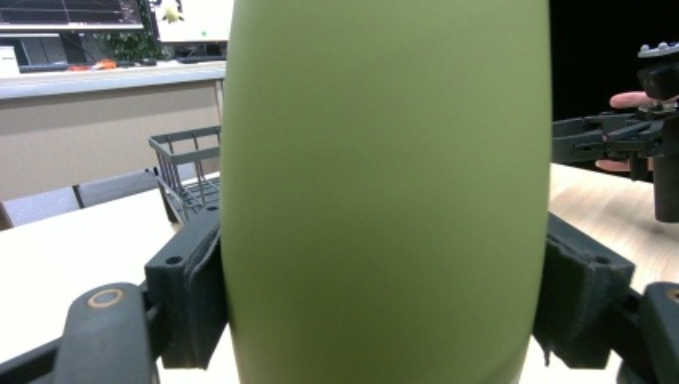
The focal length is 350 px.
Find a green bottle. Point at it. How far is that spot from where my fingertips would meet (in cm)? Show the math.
Where the fingertips would meet: pixel (368, 215), depth ≈ 11.4 cm
Green bottle: pixel (388, 96), depth ≈ 5.2 cm
Forward = object depth - fingertip depth = 5.2 - 11.4 = -6.2 cm
Right of the fingertips ≈ -0.2 cm
Down from the fingertips ≈ -2.2 cm
Distance = sqrt(forward^2 + right^2 + down^2) = sqrt((-6.2)^2 + (-0.2)^2 + (-2.2)^2) = 6.6 cm
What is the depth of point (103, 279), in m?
0.309
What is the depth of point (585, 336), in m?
0.070
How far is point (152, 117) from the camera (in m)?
1.485
